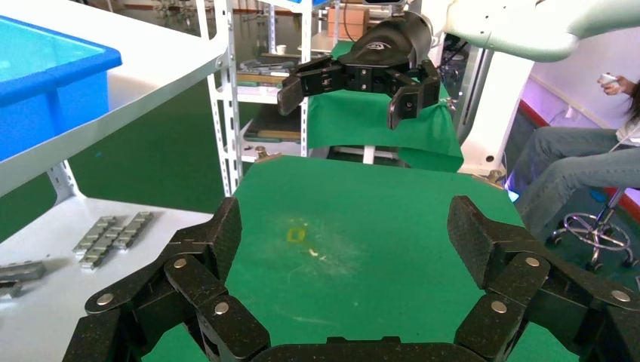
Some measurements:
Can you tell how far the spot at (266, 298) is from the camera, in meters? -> It's about 0.472 m away.
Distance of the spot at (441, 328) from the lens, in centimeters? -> 44.7 cm or so.
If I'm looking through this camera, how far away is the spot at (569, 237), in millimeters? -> That's 1936 mm.
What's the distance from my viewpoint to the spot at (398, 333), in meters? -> I'd say 0.438 m.
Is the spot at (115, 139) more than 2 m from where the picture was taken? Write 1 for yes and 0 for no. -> 1
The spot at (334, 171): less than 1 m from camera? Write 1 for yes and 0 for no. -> 1
